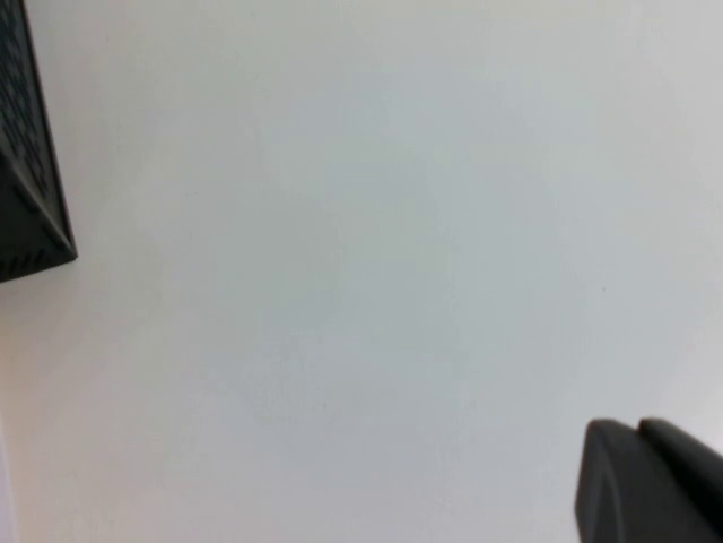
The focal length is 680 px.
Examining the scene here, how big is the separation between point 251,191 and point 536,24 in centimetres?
23.9

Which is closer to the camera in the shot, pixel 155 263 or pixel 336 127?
pixel 155 263

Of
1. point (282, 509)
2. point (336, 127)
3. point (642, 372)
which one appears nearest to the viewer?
point (282, 509)

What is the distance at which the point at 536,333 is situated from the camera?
0.387 metres

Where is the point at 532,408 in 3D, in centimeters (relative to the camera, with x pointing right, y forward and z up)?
(9.3, 36.9, -6.6)

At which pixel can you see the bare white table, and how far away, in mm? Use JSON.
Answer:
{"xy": [362, 273], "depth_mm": 395}

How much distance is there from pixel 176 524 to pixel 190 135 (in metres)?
0.231

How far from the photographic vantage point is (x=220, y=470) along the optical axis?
345 millimetres

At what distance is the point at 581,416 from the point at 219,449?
19.1cm

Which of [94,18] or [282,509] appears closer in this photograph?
[282,509]

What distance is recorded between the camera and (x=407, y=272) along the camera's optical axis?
0.397 metres

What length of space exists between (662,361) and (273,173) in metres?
0.251

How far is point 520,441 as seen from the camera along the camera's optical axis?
0.361 metres

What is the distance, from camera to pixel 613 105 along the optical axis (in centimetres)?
46.1

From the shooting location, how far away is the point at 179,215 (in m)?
0.405

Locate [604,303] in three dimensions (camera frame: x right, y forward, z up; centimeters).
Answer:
(14.2, 39.9, -1.0)

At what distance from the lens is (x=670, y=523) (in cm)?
8.1

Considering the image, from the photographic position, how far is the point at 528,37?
480mm
